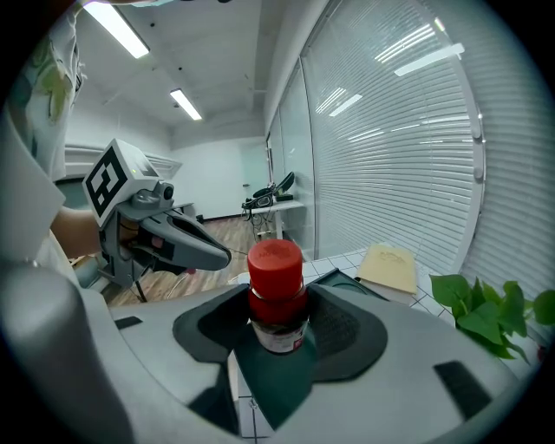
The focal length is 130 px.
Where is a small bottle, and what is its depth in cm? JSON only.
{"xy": [278, 297], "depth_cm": 6.8}
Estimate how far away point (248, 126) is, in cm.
355.2
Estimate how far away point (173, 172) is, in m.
3.504
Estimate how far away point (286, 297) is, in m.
0.070
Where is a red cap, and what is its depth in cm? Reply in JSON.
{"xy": [274, 261], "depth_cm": 6.8}
